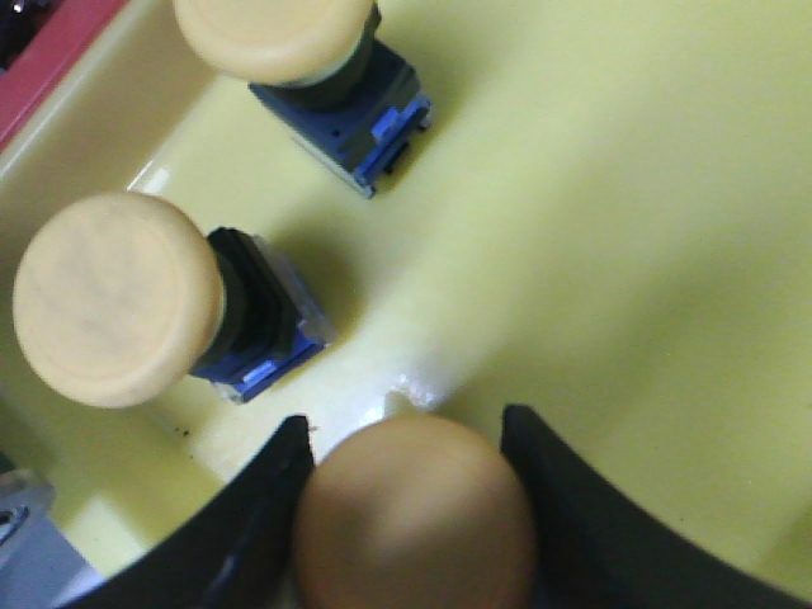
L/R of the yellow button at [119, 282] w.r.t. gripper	left
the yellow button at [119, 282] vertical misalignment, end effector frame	up by 3.4 cm
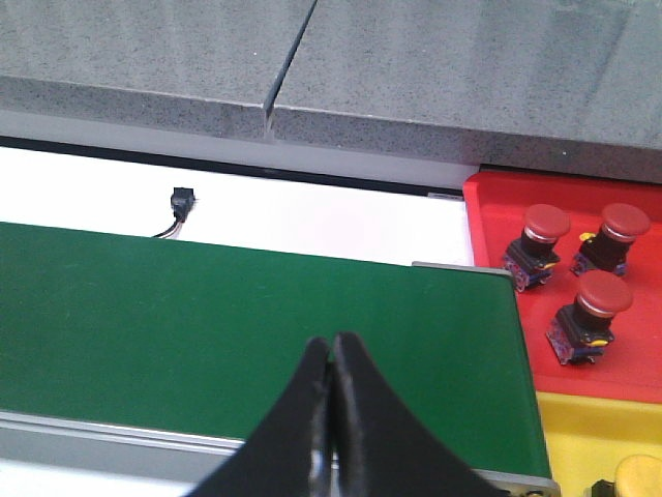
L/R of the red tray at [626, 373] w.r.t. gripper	right
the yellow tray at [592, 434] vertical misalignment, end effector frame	down by 19.0 cm
